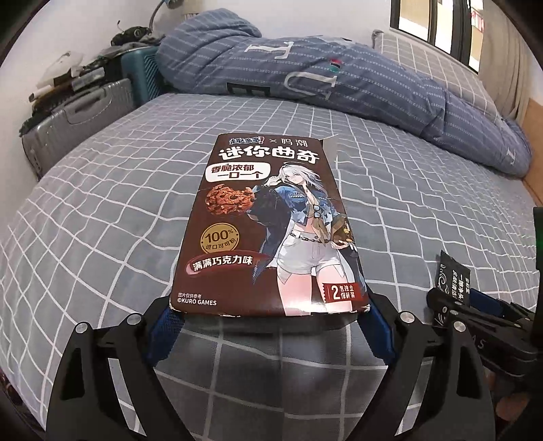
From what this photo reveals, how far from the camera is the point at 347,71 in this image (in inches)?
18.02

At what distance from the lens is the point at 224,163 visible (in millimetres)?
139

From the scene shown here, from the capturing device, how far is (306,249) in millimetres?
96

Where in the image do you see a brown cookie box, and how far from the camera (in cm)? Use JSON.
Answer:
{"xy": [267, 223], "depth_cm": 10.5}

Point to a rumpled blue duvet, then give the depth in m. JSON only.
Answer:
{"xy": [339, 84], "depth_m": 0.488}

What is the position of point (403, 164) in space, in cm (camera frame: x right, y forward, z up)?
(26.9, 34.5, 11.7)

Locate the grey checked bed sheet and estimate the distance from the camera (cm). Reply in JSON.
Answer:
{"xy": [101, 210], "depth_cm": 19.4}

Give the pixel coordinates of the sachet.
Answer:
(453, 281)

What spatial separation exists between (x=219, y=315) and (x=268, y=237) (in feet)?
0.14

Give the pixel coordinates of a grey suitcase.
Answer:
(78,115)

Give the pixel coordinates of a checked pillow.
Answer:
(441,61)

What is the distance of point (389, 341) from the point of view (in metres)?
0.06

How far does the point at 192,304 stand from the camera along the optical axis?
0.08m

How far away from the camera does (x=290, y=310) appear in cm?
7.8

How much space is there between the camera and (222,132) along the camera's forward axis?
375 mm

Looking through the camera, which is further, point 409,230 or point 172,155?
point 172,155

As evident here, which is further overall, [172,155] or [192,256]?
[172,155]

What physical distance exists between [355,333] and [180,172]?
0.886 ft

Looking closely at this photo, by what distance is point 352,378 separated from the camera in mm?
101

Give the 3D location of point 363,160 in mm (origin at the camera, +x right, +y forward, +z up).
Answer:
(165, 329, 110)

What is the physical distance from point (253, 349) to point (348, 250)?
8.5 centimetres

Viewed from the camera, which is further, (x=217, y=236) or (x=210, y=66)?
(x=210, y=66)

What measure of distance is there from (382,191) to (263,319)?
0.839 ft
